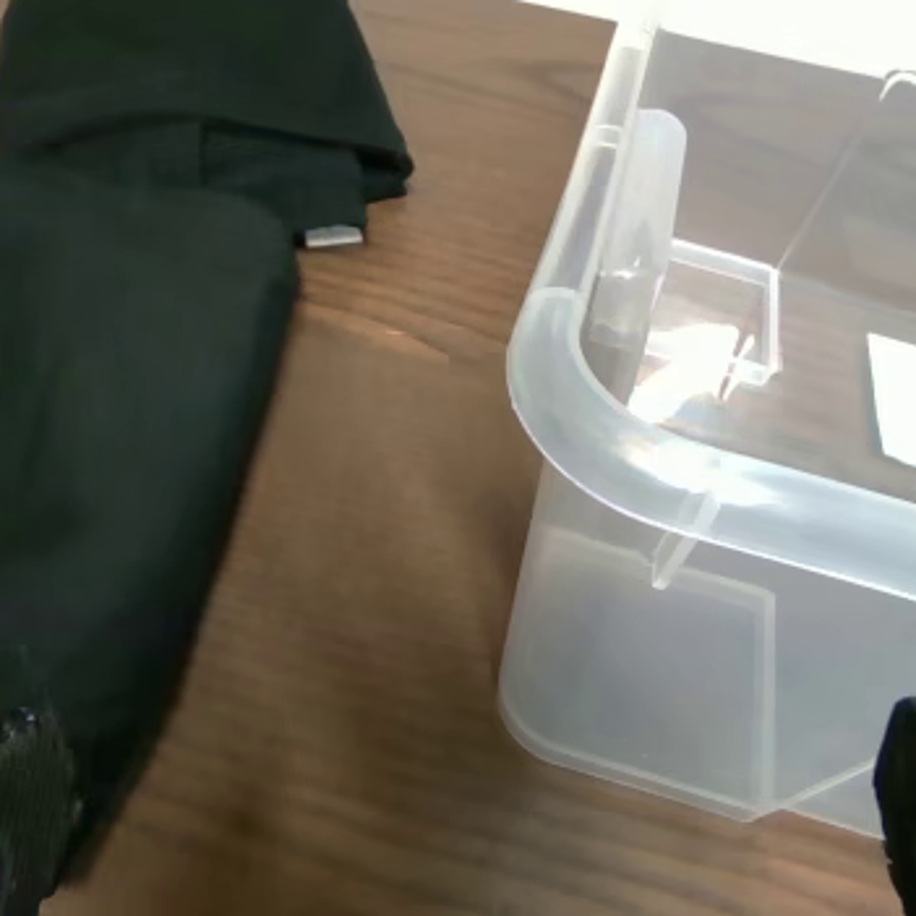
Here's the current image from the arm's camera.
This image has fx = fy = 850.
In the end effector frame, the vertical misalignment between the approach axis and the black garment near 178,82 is 0.06 metres up.
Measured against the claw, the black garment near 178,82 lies left.
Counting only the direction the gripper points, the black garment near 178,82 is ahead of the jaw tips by 0.29 metres.
